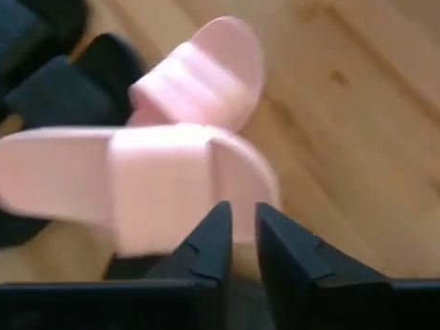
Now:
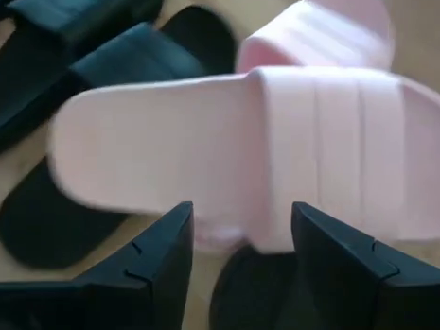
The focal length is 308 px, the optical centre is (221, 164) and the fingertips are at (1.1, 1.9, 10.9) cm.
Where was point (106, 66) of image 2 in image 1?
[30, 100]
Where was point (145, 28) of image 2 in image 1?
[62, 62]
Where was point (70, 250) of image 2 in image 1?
[18, 234]
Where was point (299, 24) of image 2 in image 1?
[176, 69]
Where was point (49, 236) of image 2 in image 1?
[2, 225]
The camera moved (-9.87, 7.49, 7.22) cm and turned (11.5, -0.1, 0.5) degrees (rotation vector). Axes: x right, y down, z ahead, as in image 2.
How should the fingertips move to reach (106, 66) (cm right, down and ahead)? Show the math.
Match in image 1: (30, 100)
Lens distortion: small
With the camera's turn undone = (30, 100) rotated by (-11.5, 0.1, -0.5) degrees = (34, 164)
Parallax in y = 164 - 66 = 98 px
Pixels from centre = 164 - 164 = 0 px
Depth = (focal length * move down - pixels from centre * move ahead) / parallax = (308 * 7.49 - 0 * 7.22) / 98 = (2306.92 - 0) / 98 = 2306.92 / 98 = 23.5 cm
Right of the camera = (x - centre x) * depth / focal length = (106 - 221) * 23.5 / 308 = -8.8 cm
Down from the camera = (y - centre y) * depth / focal length = (66 - 164) * 23.5 / 308 = -7.5 cm
From the fingertips = (right, down, depth) - fingertips = (-8.8, -7.5, 23.5) - (1.1, 1.9, 10.9) = (-9.9, -9.4, 12.6) cm
Would the fingertips close on that exact spot? no
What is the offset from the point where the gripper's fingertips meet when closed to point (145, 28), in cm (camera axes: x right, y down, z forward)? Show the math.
Match in image 1: (62, 62)
Lens distortion: small
With the camera's turn undone = (62, 62) rotated by (-11.5, 0.1, -0.5) degrees = (69, 129)
Parallax in y = 129 - 28 = 101 px
Pixels from centre = 129 - 164 = -35 px
Depth = (focal length * move down - pixels from centre * move ahead) / parallax = (308 * 7.49 - (-35) * 7.22) / 101 = (2306.92 - (-252.7)) / 101 = 2559.62 / 101 = 25.3 cm
Right of the camera = (x - centre x) * depth / focal length = (145 - 221) * 25.3 / 308 = -6.2 cm
Down from the camera = (y - centre y) * depth / focal length = (28 - 164) * 25.3 / 308 = -11.2 cm
From the fingertips = (right, down, depth) - fingertips = (-6.2, -11.2, 25.3) - (1.1, 1.9, 10.9) = (-7.3, -13.1, 14.4) cm
Would the fingertips close on that exact spot? no
